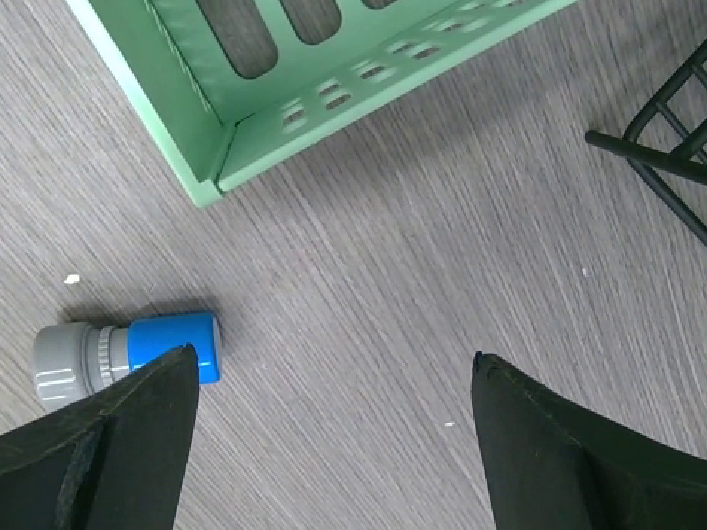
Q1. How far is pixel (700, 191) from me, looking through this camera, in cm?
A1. 23.6

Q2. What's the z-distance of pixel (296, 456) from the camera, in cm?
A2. 26.4

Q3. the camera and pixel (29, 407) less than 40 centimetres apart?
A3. Yes.

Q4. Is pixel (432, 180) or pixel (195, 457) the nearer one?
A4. pixel (432, 180)

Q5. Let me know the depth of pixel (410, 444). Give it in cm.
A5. 27.0

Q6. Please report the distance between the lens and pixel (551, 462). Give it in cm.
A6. 9.2

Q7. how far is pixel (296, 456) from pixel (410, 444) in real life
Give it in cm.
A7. 5.3

